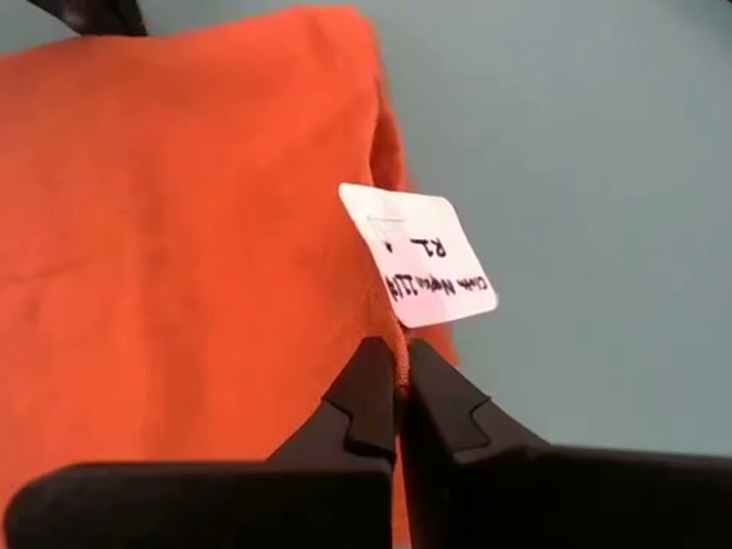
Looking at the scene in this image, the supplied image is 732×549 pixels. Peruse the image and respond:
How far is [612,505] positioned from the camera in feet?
0.117

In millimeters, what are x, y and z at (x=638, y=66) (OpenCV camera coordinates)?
(132, -101, 246)

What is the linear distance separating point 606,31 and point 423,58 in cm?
9.6

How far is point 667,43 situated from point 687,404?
7.06 inches

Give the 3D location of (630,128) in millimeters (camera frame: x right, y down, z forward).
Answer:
(119, -66, 230)

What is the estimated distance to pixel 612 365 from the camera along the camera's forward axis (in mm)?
188

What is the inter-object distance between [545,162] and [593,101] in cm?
4.5

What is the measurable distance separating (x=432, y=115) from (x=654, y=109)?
104 mm

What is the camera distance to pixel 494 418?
0.070m

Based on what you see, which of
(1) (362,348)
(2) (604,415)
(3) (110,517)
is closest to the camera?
(3) (110,517)

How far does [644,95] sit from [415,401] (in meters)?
0.228

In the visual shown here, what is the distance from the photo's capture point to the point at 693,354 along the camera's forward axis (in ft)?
0.624

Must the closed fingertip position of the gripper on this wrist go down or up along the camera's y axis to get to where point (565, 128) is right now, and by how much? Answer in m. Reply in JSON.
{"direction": "up", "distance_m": 0.084}

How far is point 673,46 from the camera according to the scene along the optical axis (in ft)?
0.826

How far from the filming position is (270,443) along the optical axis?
0.566 ft

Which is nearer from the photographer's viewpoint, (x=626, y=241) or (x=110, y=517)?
(x=110, y=517)

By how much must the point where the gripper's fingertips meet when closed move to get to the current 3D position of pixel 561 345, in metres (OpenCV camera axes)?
(0.069, 0.008, 0.081)

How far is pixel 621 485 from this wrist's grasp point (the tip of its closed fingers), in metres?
0.075

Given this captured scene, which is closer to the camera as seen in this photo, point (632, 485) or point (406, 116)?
point (632, 485)

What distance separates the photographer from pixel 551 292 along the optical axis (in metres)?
0.198

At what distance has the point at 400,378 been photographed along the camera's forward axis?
8.5cm

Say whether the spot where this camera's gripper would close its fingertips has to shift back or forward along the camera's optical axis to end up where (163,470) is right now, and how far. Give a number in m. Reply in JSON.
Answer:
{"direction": "back", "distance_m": 0.076}

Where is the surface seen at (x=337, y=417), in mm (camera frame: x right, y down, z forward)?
(-4, 20, 69)

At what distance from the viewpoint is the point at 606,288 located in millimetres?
199

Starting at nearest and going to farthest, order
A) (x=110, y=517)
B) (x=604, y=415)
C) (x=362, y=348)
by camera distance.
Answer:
1. (x=110, y=517)
2. (x=362, y=348)
3. (x=604, y=415)

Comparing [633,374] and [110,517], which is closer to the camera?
[110,517]

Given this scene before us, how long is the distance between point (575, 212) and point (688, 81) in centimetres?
10.0
